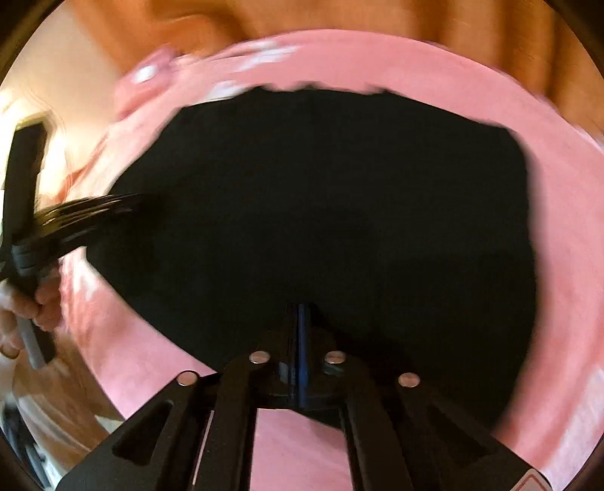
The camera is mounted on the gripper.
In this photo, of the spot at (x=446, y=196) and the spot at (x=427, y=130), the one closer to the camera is the spot at (x=446, y=196).
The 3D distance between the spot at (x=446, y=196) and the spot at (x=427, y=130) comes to 6.8 centimetres.
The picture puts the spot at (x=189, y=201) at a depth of 18.7 centimetres.
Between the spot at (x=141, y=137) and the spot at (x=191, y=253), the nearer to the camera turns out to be the spot at (x=191, y=253).
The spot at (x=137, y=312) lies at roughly 17.0 centimetres from the camera.
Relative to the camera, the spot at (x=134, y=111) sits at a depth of 39.1 centimetres.
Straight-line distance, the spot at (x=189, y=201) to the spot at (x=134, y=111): 49.7 centimetres.
